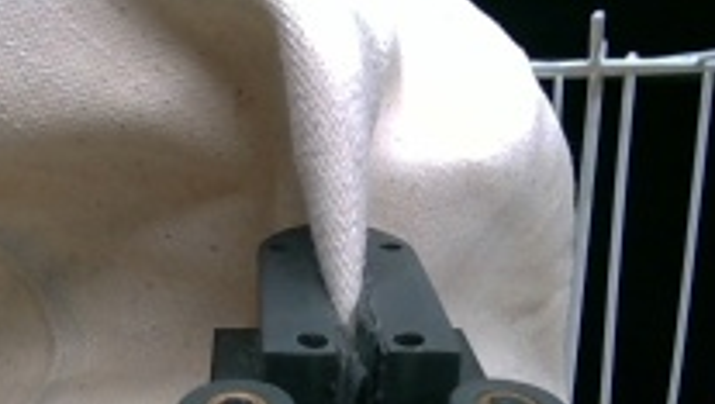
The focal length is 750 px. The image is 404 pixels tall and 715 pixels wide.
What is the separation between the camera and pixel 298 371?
80 millimetres

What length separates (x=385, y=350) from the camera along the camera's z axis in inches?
3.19

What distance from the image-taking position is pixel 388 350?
3.17 inches

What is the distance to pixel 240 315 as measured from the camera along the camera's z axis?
0.457ft

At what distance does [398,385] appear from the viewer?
81mm

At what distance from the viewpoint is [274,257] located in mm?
103

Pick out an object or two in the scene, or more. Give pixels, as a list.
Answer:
- white rack (626, 246)
- hat (39, 281)

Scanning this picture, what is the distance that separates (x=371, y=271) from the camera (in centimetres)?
9.9

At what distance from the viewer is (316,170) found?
0.097 metres
